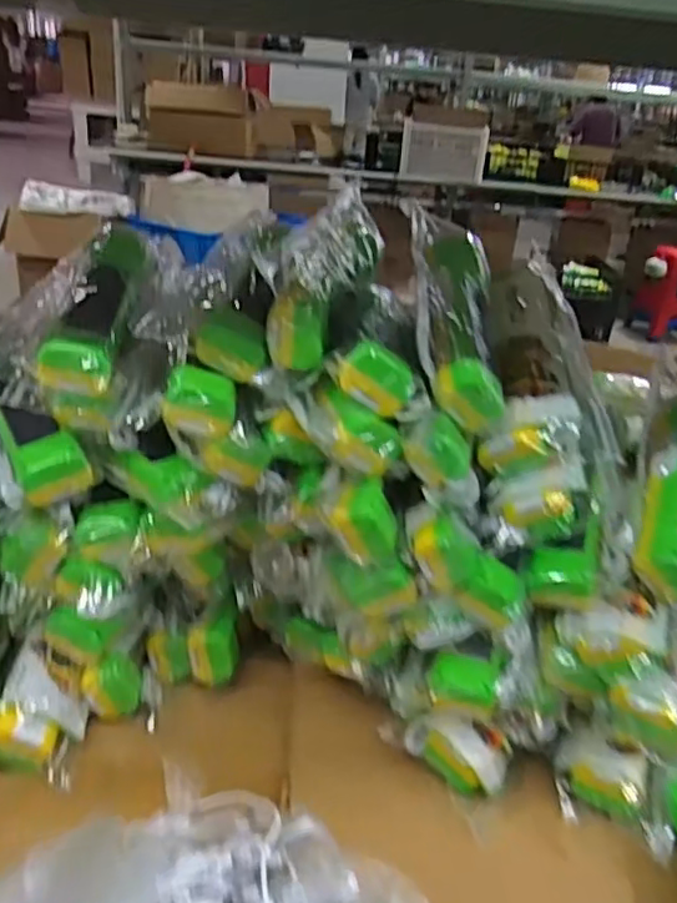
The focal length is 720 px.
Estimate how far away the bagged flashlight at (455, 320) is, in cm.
51.0
